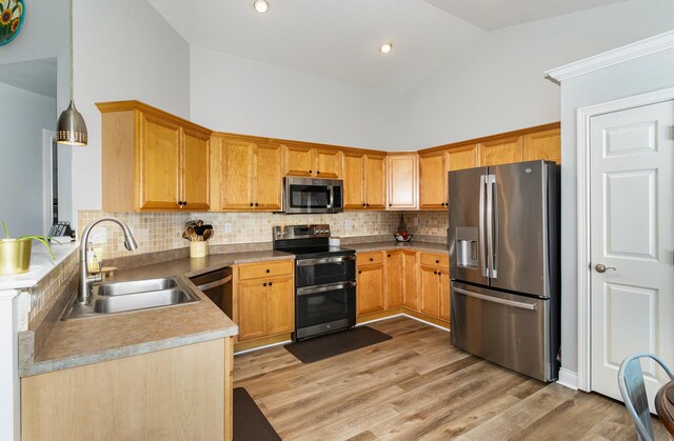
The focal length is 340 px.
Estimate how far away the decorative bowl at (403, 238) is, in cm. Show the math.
Edge pixels: (393, 236), (412, 236)
Actual size ≈ 27.8 cm
Size in pixels = 412 - 393 = 19 px
Depth = focal length × actual size / size in pixels = 340 × 27.8 / 19 = 497.5 cm
